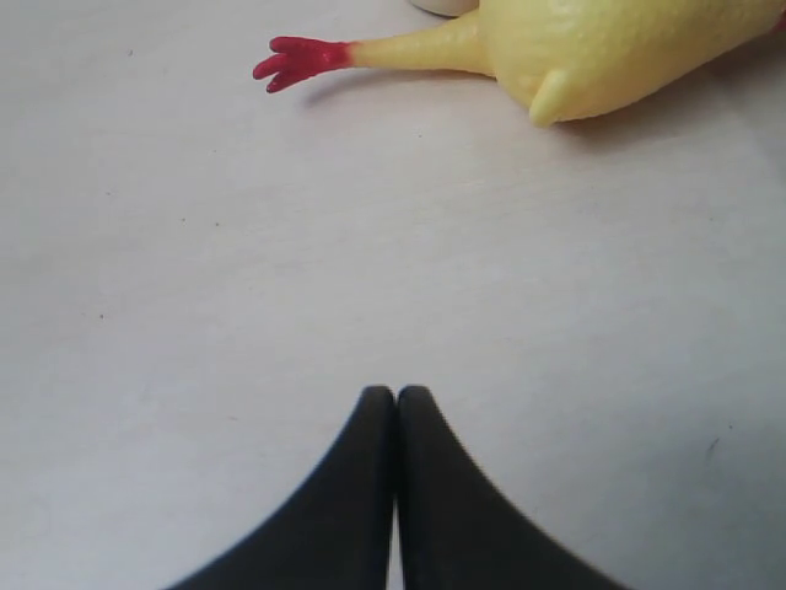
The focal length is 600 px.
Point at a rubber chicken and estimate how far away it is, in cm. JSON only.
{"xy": [569, 58], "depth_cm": 22.2}
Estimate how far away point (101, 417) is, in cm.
23.4
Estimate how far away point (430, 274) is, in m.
0.252
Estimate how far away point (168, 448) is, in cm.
22.6
